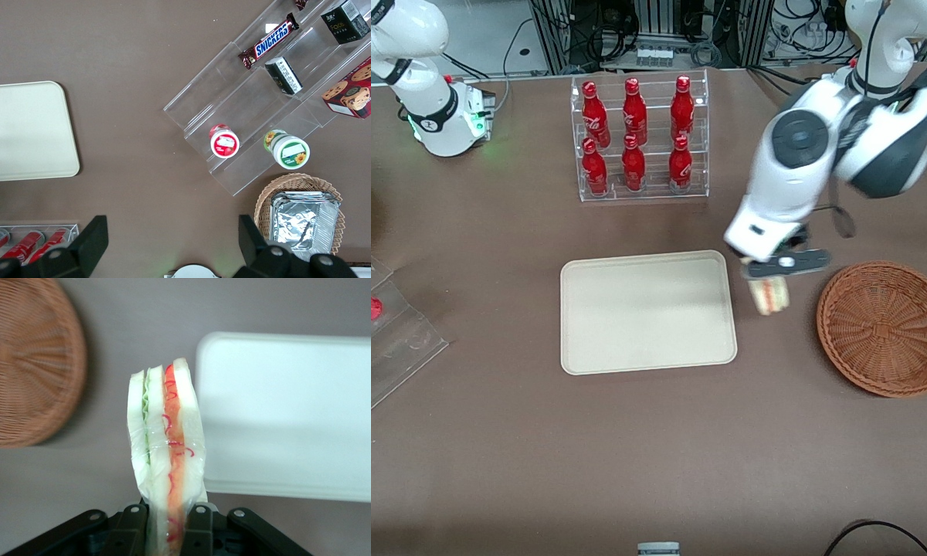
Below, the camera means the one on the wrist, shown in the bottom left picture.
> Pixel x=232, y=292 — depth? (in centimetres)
Looks like 34.0 centimetres.
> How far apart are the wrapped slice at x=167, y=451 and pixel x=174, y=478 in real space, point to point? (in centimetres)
About 1.6 centimetres apart.
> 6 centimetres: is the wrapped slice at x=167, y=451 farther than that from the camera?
Yes
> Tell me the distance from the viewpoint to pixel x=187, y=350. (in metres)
I'd estimate 0.360 metres.
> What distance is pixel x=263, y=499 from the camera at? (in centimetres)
Pixel x=263, y=499 sits about 40.6 centimetres away.
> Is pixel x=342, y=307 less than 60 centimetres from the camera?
Yes
